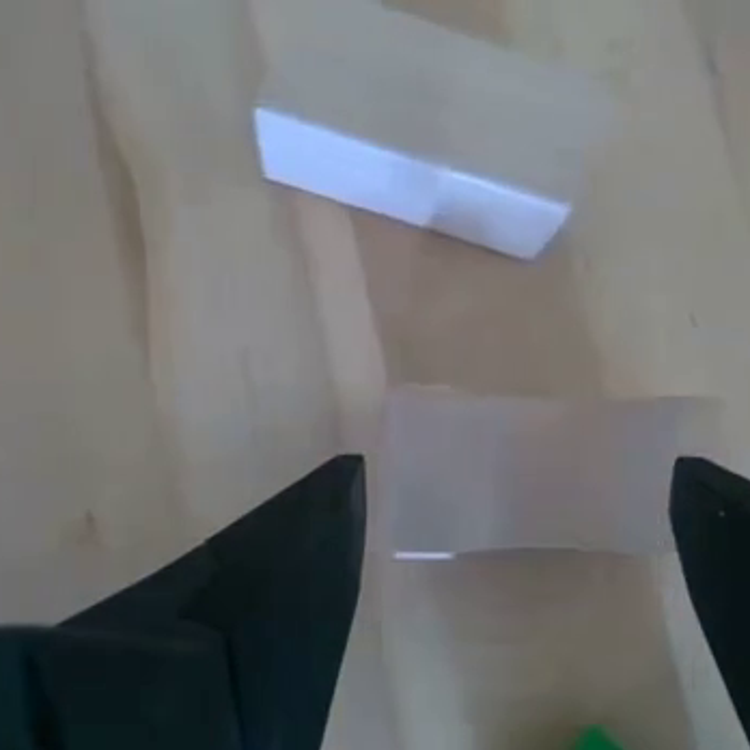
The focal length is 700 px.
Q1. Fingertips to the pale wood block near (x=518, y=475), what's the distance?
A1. 42 millimetres.

